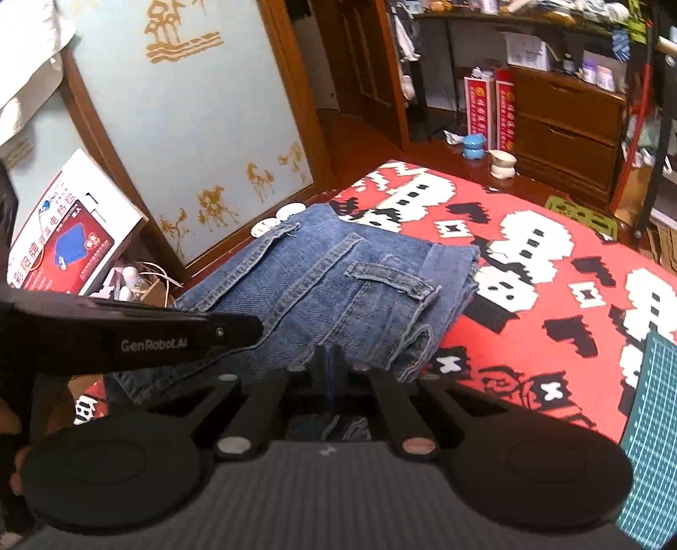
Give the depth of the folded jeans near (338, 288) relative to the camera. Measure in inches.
It's about 8.0 in away.

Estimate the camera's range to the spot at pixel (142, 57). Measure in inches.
Roughly 26.5 in.

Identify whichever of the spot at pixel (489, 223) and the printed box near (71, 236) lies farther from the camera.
The printed box near (71, 236) is more distant.

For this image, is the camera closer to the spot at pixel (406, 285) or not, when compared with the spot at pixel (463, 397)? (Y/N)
N

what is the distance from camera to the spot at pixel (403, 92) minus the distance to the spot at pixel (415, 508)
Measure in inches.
The spot at pixel (403, 92) is 48.4 in farther back.

